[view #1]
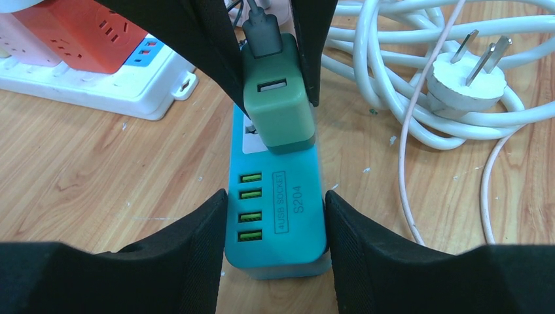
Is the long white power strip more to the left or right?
left
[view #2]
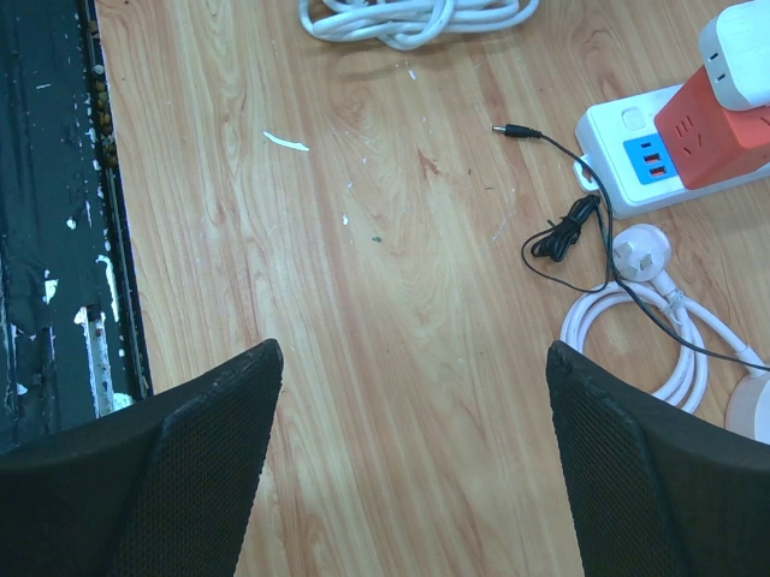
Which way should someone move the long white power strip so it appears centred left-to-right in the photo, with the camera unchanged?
left
